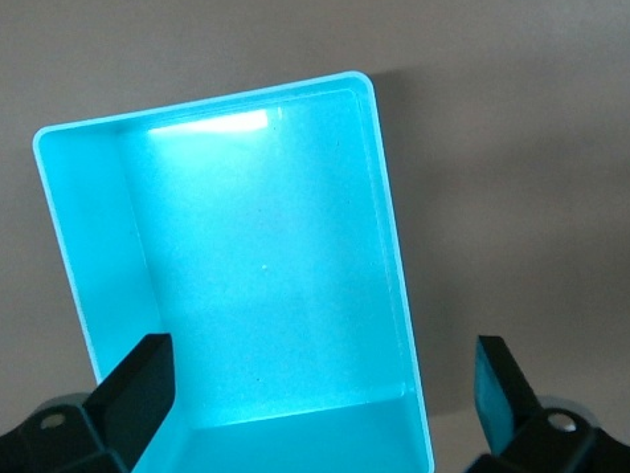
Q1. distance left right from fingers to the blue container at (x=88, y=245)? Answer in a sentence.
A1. Centering the tool tip on the blue container at (x=88, y=245) calls for a sideways translation of 20 centimetres left.

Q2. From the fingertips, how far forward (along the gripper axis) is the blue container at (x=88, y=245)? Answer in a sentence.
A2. Looking down the gripper's axis, the fingertips are behind the blue container at (x=88, y=245) by 23 centimetres.

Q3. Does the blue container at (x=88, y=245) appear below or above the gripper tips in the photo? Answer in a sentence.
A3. The blue container at (x=88, y=245) appears above the gripper tips in the photo.

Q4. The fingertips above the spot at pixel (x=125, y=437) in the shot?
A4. Yes.

